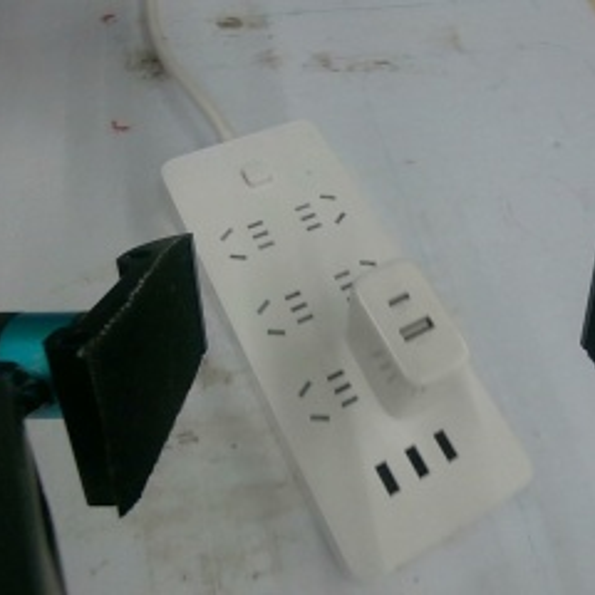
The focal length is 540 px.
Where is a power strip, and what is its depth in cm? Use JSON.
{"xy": [405, 452], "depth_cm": 21.6}
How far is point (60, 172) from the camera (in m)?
0.30
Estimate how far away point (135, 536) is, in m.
0.22
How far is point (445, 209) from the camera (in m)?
0.31
